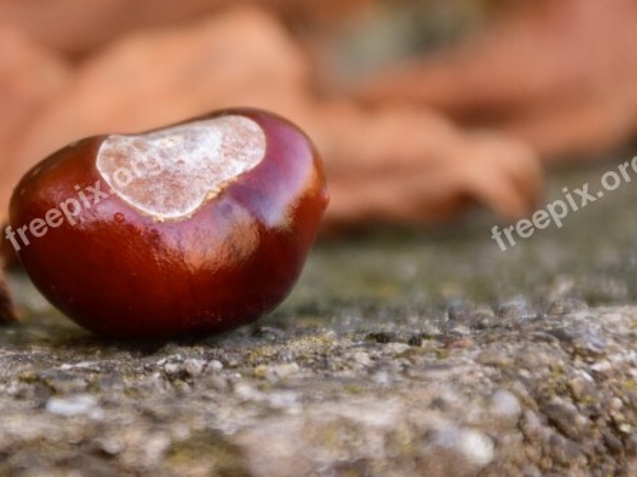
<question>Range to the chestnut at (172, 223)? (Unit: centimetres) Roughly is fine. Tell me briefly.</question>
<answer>The depth of the chestnut at (172, 223) is 21cm.</answer>
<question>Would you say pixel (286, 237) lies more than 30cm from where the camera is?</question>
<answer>No.</answer>
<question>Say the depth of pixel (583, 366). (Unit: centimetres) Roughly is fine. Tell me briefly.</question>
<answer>The image puts pixel (583, 366) at a depth of 20cm.</answer>
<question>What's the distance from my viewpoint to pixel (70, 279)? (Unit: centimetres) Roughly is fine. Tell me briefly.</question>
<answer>The depth of pixel (70, 279) is 21cm.</answer>
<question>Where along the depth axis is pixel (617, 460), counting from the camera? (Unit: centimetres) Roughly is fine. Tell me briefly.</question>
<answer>The z-distance from the camera to pixel (617, 460) is 20cm.</answer>
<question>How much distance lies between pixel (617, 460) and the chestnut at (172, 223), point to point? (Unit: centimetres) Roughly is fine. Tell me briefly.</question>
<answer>From pixel (617, 460) to the chestnut at (172, 223) it is 5cm.</answer>
